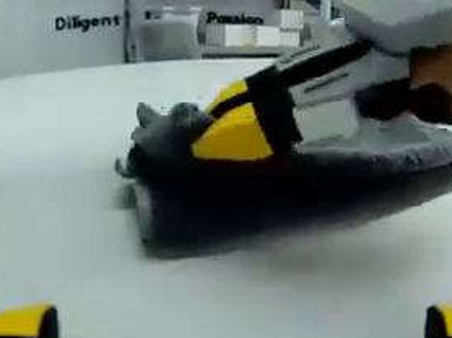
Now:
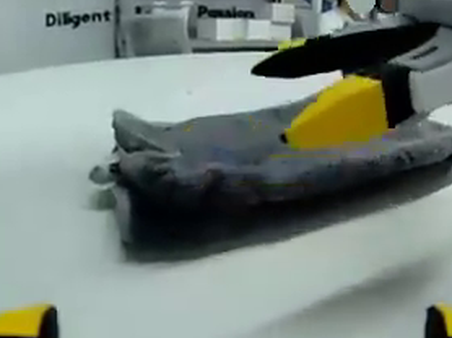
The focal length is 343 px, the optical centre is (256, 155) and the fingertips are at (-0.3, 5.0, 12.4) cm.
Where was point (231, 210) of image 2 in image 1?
[249, 209]
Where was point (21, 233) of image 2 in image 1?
[37, 232]
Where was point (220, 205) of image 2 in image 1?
[238, 204]
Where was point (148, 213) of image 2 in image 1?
[168, 212]
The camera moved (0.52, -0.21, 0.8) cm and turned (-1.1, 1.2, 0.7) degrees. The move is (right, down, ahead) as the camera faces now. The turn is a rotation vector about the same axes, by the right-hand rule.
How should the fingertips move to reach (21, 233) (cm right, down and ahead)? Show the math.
Match in image 1: (37, 232)
Lens distortion: too large to triangulate
Depth by eye ≈ 20.4 cm
Right of the camera ≈ -17.2 cm
Down from the camera ≈ 5.7 cm
Offset = (right, down, depth) - fingertips = (-17.2, 5.7, 20.4) - (-0.3, 5.0, 12.4) = (-16.9, 0.7, 8.0) cm
Would closing now pinch that exact spot? no
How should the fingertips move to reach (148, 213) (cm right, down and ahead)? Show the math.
Match in image 1: (168, 212)
Lens distortion: too large to triangulate
Depth by eye ≈ 20.0 cm
Right of the camera ≈ -6.6 cm
Down from the camera ≈ 3.6 cm
Offset = (right, down, depth) - fingertips = (-6.6, 3.6, 20.0) - (-0.3, 5.0, 12.4) = (-6.3, -1.4, 7.6) cm
Would closing now pinch that exact spot? no
